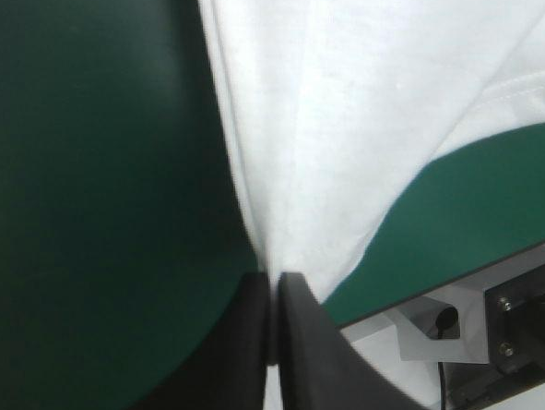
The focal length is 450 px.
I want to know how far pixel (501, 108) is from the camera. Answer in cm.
17.8 centimetres
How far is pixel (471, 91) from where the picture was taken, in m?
0.167 metres
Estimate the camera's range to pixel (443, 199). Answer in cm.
18.6 centimetres
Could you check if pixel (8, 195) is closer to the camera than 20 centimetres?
yes
